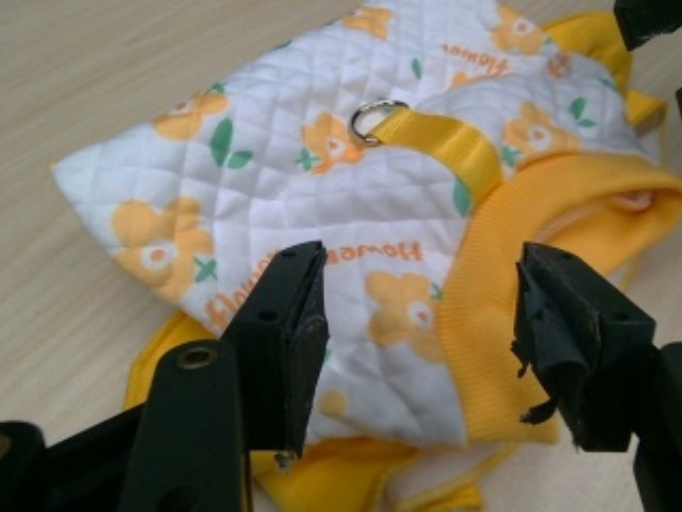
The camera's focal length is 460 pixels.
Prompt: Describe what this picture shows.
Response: A black robotic gripper is positioned over a small quilted white garment with a floral print and yellow trim, lying on a light wood-look surface.

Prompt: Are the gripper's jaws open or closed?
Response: The jaws are open, with a wide gap between them.

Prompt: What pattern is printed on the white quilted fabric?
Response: It is printed with orange flowers, green leaves and orange lettering.

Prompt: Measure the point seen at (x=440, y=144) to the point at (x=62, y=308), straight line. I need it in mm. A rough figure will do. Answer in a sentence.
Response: Going straight from the point seen at (x=440, y=144) to the point at (x=62, y=308) covers 137 millimetres.

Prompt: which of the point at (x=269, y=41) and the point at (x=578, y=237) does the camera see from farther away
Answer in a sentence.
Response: Between the point at (x=269, y=41) and the point at (x=578, y=237), the one lying at greater depth is the point at (x=269, y=41).

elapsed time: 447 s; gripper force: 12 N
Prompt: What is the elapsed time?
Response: The elapsed time is 447 s.

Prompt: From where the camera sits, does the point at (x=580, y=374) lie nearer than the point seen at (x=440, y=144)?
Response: Yes

